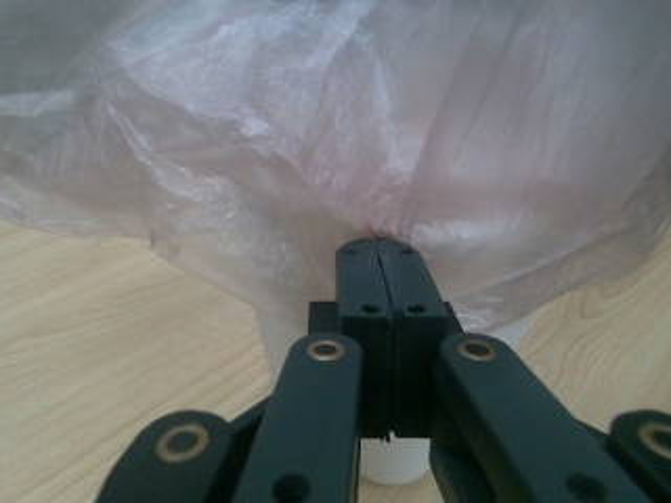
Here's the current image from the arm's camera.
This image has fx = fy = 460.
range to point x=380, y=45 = 9.9 cm
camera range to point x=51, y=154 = 10.9 cm
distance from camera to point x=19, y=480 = 21.1 cm
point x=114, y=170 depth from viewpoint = 10.9 cm
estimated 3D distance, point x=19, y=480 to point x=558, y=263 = 25.2 cm
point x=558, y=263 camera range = 13.0 cm
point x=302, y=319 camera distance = 14.3 cm
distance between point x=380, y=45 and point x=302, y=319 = 8.2 cm
